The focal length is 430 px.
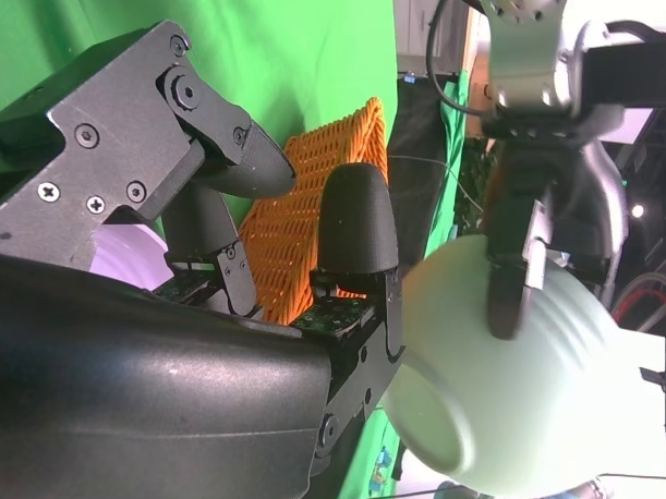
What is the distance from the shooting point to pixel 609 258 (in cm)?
24.7

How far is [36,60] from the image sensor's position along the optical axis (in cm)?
17.7

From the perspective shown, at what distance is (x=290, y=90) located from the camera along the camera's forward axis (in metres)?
0.405

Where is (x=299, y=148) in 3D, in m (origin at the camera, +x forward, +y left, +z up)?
(0.402, 0.032, 0.096)

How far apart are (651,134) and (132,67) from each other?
5783 millimetres

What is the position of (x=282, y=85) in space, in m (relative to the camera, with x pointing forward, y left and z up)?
(0.389, 0.046, 0.151)

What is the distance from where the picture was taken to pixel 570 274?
25.9 cm

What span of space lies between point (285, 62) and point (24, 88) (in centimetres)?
25.0

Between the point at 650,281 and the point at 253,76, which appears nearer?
the point at 253,76

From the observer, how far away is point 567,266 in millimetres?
259

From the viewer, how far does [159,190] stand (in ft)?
0.325

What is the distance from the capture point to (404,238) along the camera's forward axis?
3.401 feet

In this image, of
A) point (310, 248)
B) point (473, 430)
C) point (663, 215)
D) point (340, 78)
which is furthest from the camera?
point (663, 215)

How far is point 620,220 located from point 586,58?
95mm

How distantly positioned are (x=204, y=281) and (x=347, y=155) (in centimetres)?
21.8

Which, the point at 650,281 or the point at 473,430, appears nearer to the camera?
the point at 473,430

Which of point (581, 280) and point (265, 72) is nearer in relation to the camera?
point (581, 280)

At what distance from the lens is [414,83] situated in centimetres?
124.0

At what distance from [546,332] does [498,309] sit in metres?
0.027

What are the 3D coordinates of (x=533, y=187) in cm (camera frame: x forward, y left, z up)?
(23.8, -11.4, 3.5)

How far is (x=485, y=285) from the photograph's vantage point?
0.797ft

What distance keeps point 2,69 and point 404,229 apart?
0.935 metres

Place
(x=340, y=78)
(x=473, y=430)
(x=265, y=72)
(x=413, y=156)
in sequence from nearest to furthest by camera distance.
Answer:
(x=473, y=430) → (x=265, y=72) → (x=340, y=78) → (x=413, y=156)
